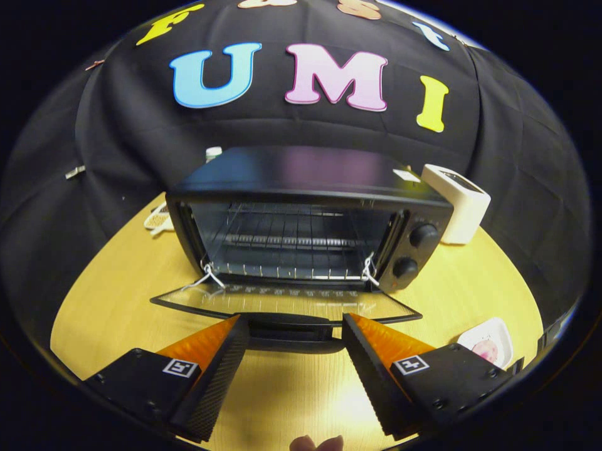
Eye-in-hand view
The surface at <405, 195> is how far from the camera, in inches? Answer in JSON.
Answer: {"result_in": 8.0}
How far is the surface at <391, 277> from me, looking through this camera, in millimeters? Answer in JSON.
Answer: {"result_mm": 276}
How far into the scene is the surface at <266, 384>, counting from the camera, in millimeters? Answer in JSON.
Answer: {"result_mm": 178}
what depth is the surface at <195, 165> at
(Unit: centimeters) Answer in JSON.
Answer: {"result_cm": 68.0}
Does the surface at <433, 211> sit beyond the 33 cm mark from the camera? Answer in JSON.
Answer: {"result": false}
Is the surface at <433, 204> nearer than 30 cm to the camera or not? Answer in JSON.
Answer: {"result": true}
